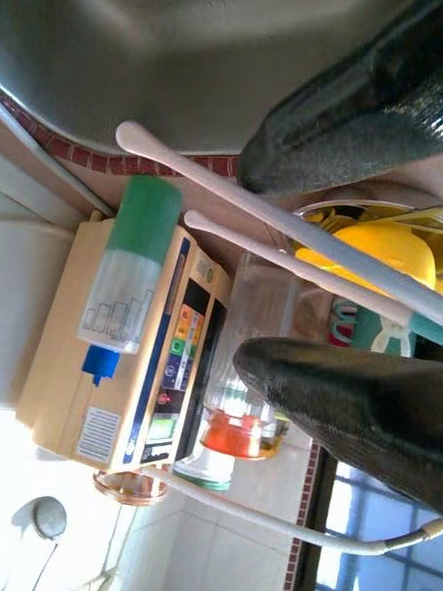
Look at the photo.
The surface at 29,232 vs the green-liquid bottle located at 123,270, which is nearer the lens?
green-liquid bottle located at 123,270
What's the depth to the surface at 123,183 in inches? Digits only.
16.0
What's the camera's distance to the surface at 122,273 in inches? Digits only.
14.0
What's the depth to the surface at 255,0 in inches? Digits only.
13.3
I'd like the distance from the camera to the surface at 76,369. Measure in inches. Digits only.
16.3
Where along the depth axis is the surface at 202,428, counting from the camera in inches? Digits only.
22.0
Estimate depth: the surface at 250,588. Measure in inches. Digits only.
35.8
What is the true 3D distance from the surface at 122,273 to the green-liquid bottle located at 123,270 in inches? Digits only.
0.1
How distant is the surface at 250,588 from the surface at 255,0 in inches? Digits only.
43.7
